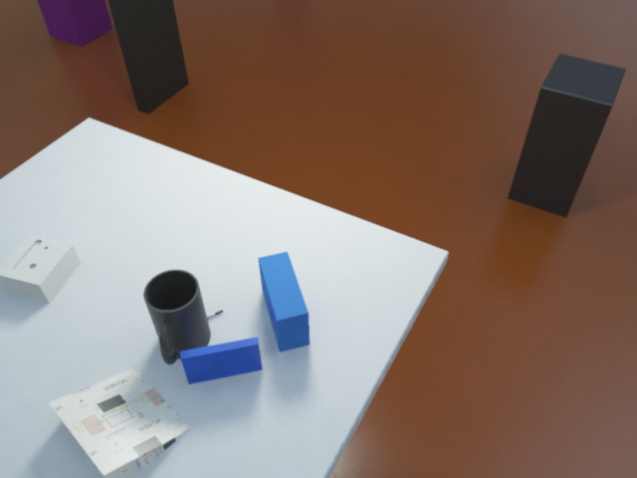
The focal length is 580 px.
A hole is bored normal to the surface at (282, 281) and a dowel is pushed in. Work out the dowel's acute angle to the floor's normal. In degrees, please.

0°.

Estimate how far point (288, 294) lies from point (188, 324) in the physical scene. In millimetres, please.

137 millimetres.

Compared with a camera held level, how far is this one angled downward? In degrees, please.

46°.

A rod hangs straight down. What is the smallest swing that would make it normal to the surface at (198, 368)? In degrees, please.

90°.

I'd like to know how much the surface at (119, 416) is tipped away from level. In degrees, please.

24°.

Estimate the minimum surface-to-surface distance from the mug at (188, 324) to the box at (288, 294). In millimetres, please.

88 millimetres.

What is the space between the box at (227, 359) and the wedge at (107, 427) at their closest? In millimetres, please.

36 millimetres.

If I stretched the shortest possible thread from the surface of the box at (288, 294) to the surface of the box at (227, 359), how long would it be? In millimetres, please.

29 millimetres.

